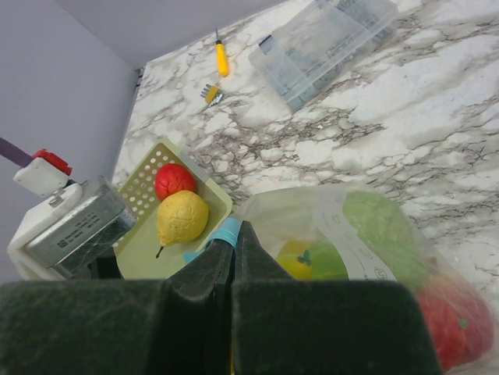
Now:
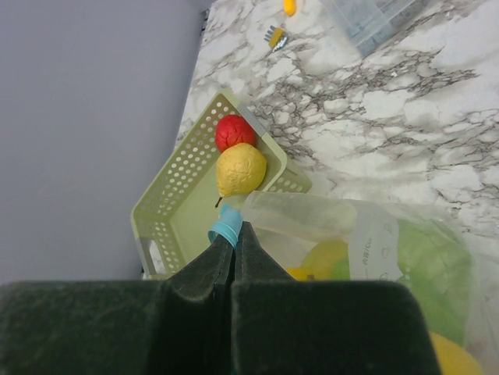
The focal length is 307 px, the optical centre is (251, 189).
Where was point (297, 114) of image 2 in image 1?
[236, 162]
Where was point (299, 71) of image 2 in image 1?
[235, 124]
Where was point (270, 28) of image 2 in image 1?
[205, 86]
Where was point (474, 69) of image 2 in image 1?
[382, 123]
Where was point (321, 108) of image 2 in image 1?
[258, 156]
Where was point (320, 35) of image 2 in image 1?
[253, 93]
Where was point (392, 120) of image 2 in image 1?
[323, 165]
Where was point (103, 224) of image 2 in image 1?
hidden
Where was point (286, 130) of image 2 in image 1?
[226, 178]
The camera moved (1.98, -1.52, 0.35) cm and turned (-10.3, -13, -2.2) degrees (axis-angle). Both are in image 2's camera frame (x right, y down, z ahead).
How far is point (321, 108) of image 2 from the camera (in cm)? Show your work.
Match in image 1: (258, 156)
Lens distortion: small
Without the rotation = (258, 156) rotated by (10.3, 13, 2.2) degrees = (334, 98)
Parallax in x = 334 - 321 = 13 px
Pixels from centre = 334 - 251 = 83 px
Depth = (focal length · move right - pixels from centre · move ahead) / parallax = (307 · 1.98 - 83 · 0.35) / 13 = (607.86 - 29.05) / 13 = 578.81 / 13 = 44.5 cm
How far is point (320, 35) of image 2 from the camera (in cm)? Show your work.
Match in image 1: (253, 93)
Lens distortion: small
Without the rotation = (253, 93) rotated by (10.3, 13, 2.2) degrees = (332, 25)
Parallax in x = 332 - 320 = 12 px
Pixels from centre = 332 - 251 = 81 px
Depth = (focal length · move right - pixels from centre · move ahead) / parallax = (307 · 1.98 - 81 · 0.35) / 12 = (607.86 - 28.35) / 12 = 579.51 / 12 = 48.3 cm
